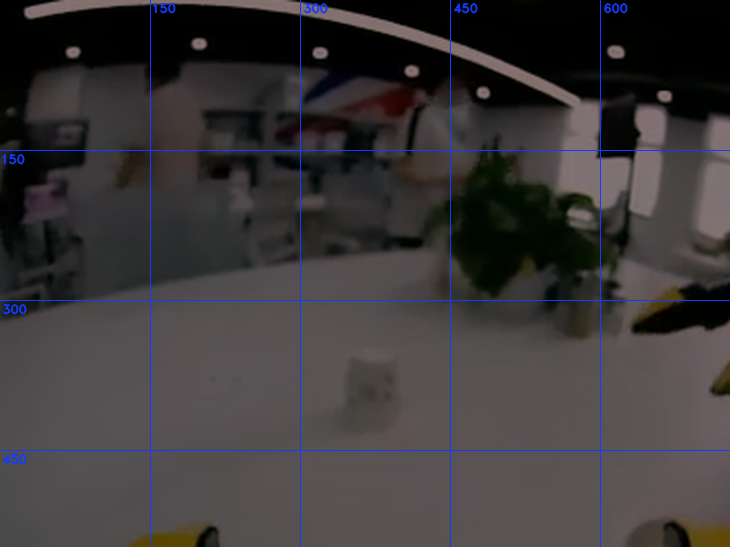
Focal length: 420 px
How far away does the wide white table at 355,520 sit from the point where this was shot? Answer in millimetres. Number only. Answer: 306
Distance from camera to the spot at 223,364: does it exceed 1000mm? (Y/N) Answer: N
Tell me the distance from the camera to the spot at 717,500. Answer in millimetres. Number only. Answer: 274
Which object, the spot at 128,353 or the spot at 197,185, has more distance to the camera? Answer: spot at 197,185
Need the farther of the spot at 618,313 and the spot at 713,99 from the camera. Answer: spot at 713,99
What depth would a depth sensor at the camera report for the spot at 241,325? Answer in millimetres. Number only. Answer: 736
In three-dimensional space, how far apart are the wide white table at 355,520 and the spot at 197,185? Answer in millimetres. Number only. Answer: 1002
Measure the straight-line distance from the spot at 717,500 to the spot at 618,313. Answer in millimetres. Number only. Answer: 511
